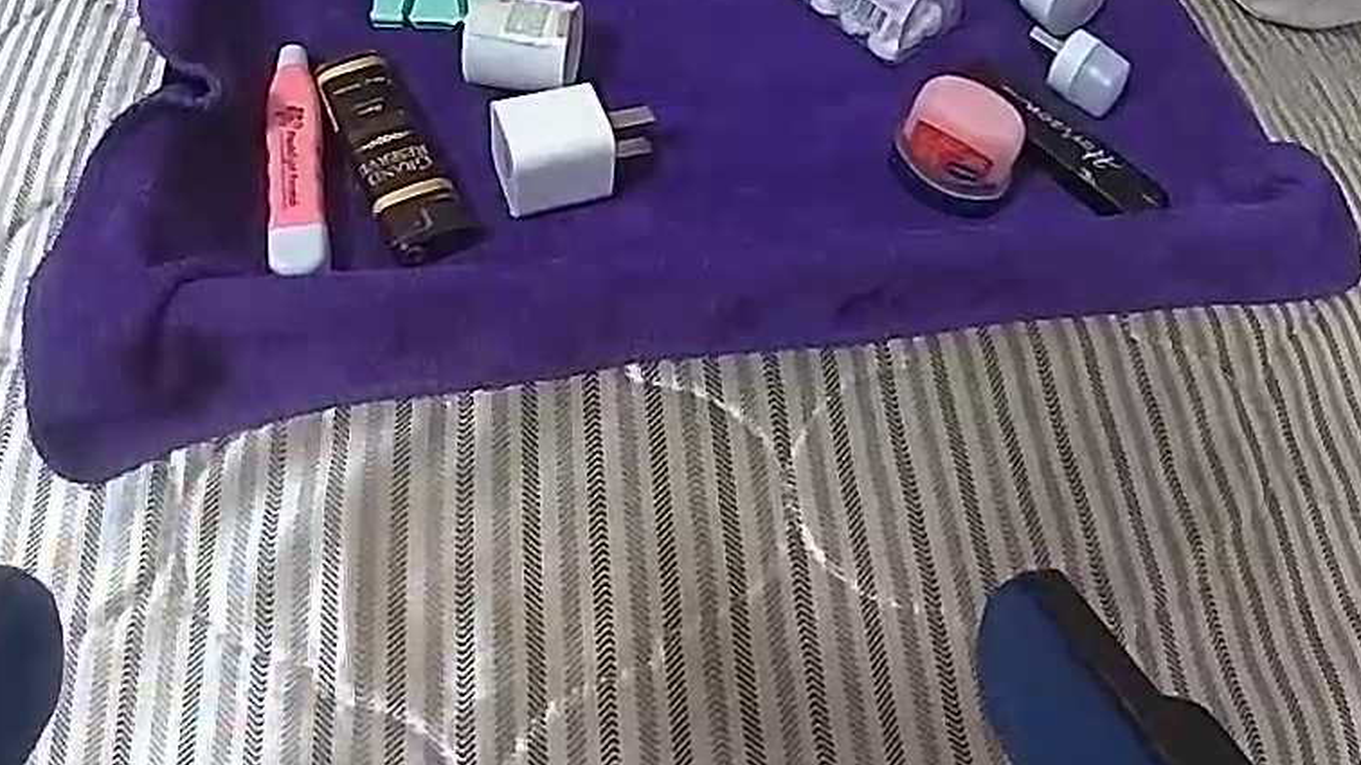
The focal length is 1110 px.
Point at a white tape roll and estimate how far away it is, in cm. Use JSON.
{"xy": [519, 40], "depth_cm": 31.9}
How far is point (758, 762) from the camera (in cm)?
22.4
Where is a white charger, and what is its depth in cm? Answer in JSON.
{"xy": [551, 150], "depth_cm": 29.4}
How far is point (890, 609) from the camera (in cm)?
24.5
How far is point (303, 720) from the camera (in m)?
0.23
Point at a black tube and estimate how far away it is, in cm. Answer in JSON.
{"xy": [1088, 159], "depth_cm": 30.9}
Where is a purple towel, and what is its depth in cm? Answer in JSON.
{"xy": [721, 256], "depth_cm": 26.4}
